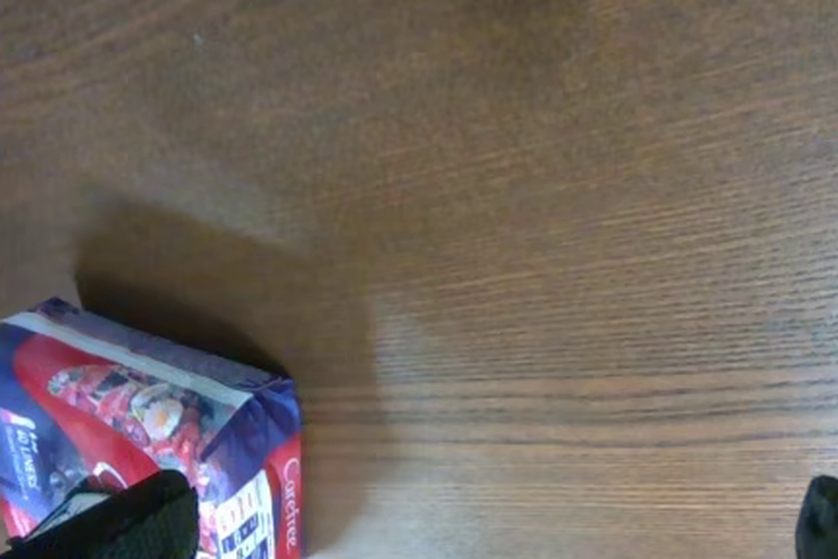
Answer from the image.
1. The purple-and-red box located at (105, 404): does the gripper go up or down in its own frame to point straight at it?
For pointing at the purple-and-red box located at (105, 404), the required vertical shift in the gripper's own frame is down.
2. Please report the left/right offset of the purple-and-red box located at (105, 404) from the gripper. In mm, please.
Compared with the fingertips, the purple-and-red box located at (105, 404) sits off to the side by 138 mm left.
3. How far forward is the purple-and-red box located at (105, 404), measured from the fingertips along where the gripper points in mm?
Only counting the approach direction, the purple-and-red box located at (105, 404) is forward of the fingertip plane by 109 mm.
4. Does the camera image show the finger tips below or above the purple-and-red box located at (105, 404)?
In the camera image, the finger tips are below the purple-and-red box located at (105, 404).
